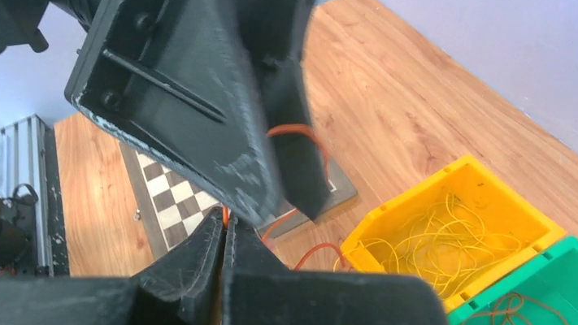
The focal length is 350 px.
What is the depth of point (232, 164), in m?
0.11
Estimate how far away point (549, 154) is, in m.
0.46
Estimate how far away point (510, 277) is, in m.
0.33
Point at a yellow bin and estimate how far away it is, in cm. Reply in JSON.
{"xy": [455, 232], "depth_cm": 43.1}
